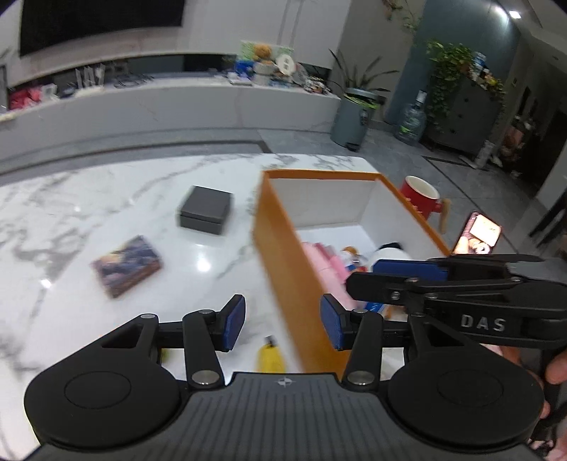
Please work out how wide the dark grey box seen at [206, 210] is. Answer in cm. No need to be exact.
8 centimeters
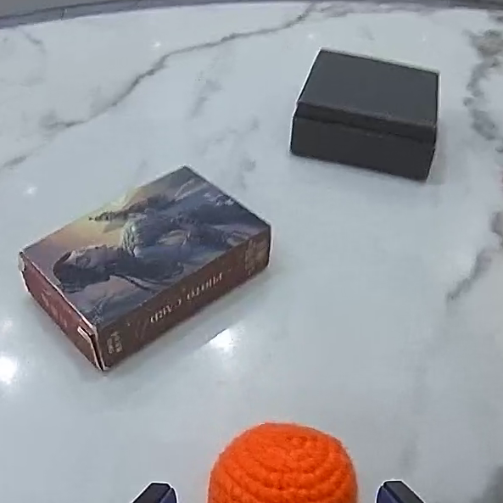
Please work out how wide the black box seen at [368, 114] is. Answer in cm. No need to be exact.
7 centimeters
